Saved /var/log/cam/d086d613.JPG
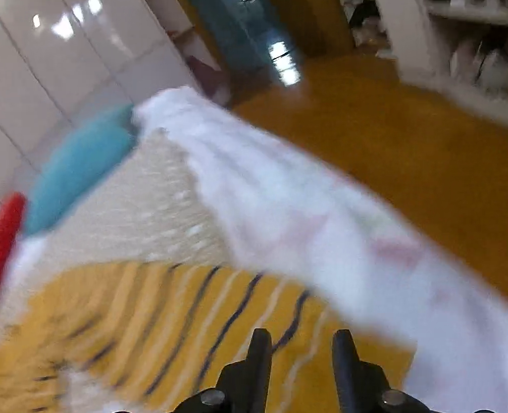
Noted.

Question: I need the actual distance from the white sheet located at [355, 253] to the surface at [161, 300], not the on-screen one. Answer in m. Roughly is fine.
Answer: approx. 0.17m

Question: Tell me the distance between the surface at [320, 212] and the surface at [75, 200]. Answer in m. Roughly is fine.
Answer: approx. 0.75m

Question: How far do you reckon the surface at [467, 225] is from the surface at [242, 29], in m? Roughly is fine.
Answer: approx. 3.00m

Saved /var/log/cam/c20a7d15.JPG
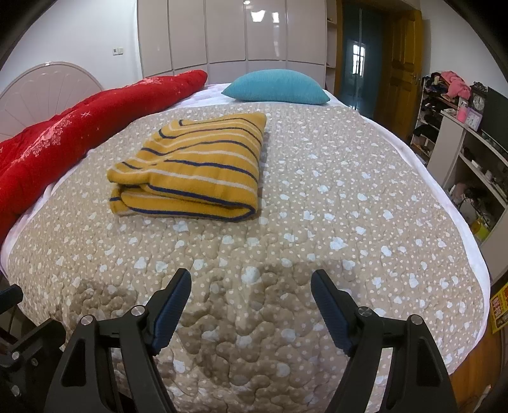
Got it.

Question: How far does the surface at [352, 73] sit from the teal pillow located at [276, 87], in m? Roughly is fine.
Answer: approx. 2.74m

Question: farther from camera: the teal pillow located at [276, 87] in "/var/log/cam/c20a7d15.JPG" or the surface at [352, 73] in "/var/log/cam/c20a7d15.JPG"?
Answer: the surface at [352, 73] in "/var/log/cam/c20a7d15.JPG"

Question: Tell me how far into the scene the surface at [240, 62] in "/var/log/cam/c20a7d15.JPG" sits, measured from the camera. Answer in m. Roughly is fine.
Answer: approx. 1.61m

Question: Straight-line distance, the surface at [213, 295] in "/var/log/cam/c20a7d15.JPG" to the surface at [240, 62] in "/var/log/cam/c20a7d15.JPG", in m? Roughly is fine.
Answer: approx. 2.27m

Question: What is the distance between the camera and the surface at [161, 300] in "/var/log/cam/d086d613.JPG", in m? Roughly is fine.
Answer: approx. 0.26m

